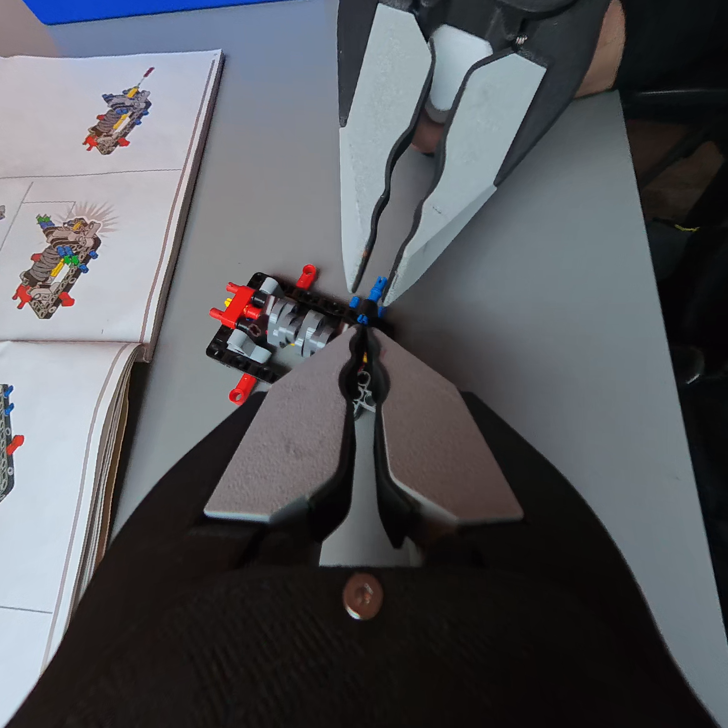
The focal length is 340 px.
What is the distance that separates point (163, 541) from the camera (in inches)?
2.39

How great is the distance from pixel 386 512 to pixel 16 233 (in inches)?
11.76

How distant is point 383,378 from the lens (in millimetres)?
103

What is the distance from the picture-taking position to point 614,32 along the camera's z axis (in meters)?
0.20

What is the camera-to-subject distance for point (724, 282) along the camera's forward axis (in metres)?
0.21

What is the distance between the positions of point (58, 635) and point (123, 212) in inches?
9.08

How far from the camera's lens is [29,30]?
0.31m

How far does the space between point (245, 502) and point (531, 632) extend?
0.05m

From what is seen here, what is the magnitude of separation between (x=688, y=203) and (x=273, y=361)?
1389 mm

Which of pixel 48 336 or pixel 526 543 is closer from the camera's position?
pixel 526 543

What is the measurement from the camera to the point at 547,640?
46mm

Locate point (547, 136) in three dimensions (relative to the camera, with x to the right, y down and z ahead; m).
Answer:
(0.125, -0.155, 0.227)

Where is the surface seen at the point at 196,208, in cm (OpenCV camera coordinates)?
(-11.3, -10.5, 22.7)

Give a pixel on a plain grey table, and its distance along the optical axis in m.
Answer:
(529, 264), 0.195 m

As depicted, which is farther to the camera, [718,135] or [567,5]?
[718,135]

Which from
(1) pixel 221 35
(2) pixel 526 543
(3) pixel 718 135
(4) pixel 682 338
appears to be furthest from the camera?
(3) pixel 718 135

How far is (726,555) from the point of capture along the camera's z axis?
0.615ft

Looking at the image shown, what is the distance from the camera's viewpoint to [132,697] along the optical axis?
4.1 centimetres
